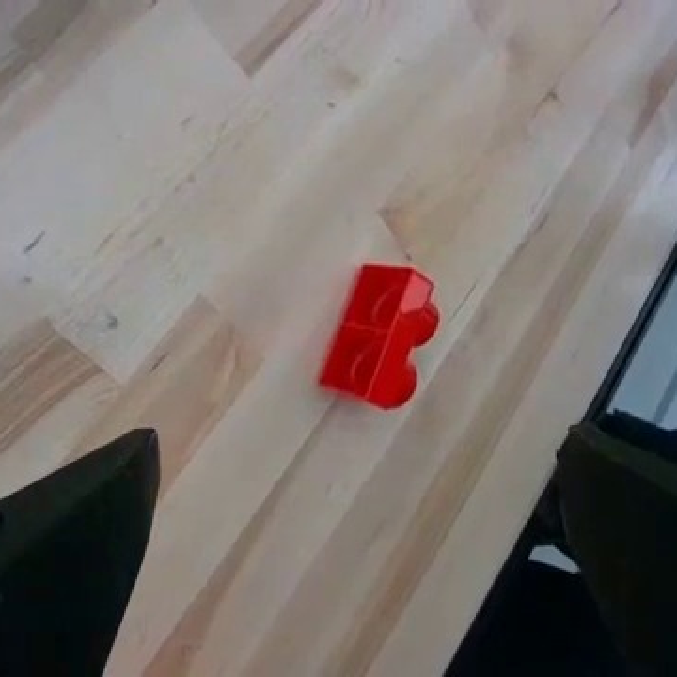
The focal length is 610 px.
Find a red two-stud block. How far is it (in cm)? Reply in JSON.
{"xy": [378, 337], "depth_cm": 27.3}
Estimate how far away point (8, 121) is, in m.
0.20
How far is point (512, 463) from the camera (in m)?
0.38
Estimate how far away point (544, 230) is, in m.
0.38
